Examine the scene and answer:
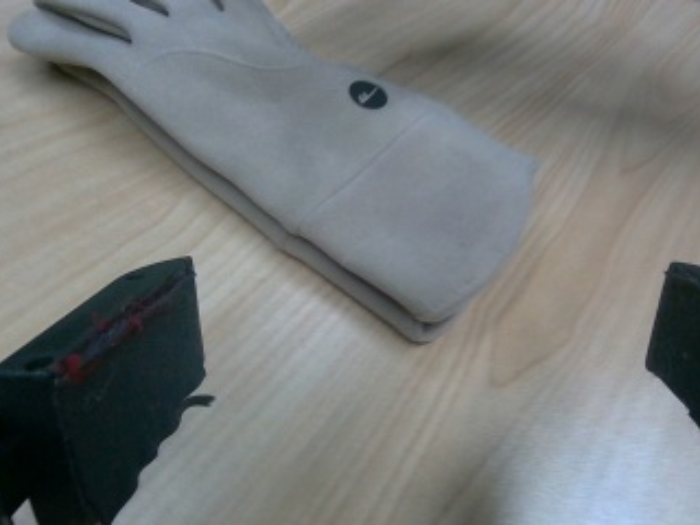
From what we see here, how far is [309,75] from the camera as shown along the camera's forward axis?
19.0 centimetres

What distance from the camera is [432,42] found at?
0.876ft

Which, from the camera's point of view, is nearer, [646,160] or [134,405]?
[134,405]

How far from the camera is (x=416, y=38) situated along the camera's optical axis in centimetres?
27.0

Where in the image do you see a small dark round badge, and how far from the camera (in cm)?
(370, 92), 18.2 cm

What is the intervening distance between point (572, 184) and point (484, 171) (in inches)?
2.06

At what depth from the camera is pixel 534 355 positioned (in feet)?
0.480

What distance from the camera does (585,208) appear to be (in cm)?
18.7

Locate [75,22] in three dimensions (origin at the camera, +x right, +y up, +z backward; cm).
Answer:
(-11.8, 10.3, -21.2)

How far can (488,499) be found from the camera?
12.0 cm

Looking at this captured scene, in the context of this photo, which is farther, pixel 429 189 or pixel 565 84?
pixel 565 84

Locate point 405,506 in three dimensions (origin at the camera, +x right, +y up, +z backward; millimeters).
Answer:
(14, -62, -120)

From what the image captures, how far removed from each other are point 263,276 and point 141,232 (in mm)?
49

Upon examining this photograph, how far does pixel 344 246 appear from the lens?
15.9cm

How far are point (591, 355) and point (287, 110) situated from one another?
0.139 m

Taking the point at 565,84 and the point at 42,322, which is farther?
the point at 565,84

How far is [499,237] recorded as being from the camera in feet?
0.525
